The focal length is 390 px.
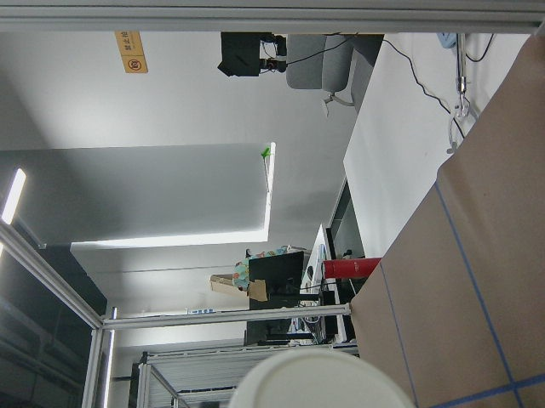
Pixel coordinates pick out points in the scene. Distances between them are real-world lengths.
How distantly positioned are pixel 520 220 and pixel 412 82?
0.658 m

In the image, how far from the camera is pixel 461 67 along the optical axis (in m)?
0.838

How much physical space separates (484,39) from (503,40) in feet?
0.213

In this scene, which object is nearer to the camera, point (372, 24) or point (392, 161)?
point (372, 24)

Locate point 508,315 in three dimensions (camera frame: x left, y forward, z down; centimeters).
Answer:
(-37.5, 62.5, 18.0)

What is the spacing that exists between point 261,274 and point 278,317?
2.688ft

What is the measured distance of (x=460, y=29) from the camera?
1.634 ft

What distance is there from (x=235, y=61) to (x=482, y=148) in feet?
2.691

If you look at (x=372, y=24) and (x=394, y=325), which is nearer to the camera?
(x=372, y=24)

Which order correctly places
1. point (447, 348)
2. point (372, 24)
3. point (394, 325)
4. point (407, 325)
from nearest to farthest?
point (372, 24) → point (447, 348) → point (407, 325) → point (394, 325)

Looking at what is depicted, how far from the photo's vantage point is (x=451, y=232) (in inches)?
30.69

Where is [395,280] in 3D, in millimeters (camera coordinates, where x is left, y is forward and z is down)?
(-331, 1068, 212)

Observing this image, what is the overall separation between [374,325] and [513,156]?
79.6 centimetres

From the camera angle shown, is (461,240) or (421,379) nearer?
(461,240)

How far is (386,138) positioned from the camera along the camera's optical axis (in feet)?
4.391

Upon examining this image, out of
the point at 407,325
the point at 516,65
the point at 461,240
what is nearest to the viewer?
the point at 516,65

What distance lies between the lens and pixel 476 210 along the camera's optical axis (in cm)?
69.7

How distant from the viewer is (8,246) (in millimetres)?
840

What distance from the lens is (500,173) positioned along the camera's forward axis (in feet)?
2.074

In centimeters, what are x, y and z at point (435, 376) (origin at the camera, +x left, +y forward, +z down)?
(-35.9, 87.1, 38.5)

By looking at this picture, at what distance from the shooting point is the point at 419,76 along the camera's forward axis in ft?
3.578

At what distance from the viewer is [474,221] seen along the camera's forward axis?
2.311 ft

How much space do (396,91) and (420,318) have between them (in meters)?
0.701
